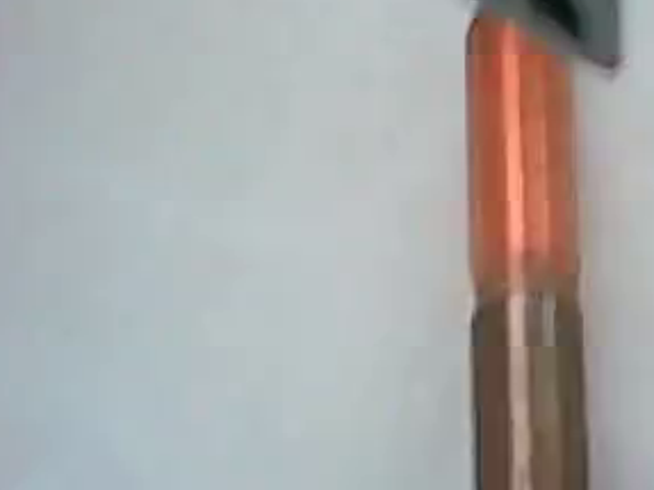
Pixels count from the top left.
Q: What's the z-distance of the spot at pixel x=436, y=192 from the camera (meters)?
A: 0.203 meters
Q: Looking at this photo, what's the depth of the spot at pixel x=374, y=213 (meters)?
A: 0.204 meters
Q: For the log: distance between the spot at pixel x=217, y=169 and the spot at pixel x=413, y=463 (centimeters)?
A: 7.9 centimeters
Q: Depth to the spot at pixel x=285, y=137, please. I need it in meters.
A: 0.198 meters
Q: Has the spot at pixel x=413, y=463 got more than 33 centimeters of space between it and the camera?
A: No
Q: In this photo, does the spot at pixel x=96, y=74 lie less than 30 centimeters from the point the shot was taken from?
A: Yes
